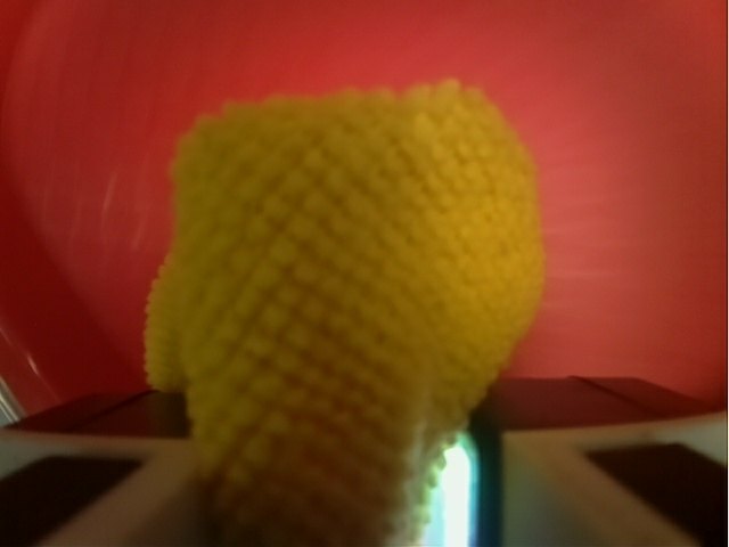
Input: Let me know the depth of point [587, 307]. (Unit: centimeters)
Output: 9 centimeters
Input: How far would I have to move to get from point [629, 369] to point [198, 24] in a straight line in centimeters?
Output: 14 centimeters
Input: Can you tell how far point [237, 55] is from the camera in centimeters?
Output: 9 centimeters
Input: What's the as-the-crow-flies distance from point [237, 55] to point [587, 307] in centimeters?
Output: 10 centimeters
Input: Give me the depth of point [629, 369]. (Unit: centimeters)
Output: 9 centimeters
